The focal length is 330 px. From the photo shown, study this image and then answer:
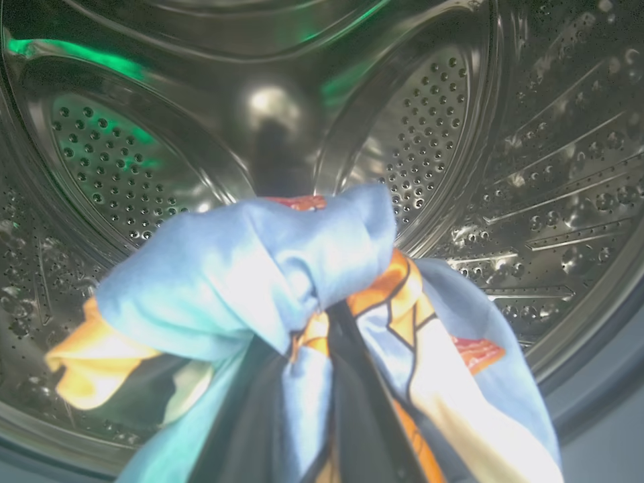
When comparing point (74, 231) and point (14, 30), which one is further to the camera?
point (74, 231)

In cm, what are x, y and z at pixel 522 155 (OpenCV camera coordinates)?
(20.7, -9.0, 34.8)

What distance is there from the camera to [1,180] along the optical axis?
0.28 meters

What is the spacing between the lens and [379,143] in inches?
15.54

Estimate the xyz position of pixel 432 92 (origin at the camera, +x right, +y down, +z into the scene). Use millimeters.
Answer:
(125, -170, 384)

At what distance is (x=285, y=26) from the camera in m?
0.32

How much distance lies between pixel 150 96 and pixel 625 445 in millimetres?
421

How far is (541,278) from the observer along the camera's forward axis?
0.29 metres

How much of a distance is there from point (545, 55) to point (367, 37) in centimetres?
16.8

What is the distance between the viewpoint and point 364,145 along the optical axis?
0.39 metres

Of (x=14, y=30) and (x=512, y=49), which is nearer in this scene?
(x=14, y=30)

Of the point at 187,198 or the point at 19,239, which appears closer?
the point at 19,239

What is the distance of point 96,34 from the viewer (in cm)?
29.1

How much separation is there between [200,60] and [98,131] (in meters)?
0.13

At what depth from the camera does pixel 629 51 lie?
241mm

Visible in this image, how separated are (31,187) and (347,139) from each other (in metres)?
0.33

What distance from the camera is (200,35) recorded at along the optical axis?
1.010 ft

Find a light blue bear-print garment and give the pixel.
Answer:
[263,268]
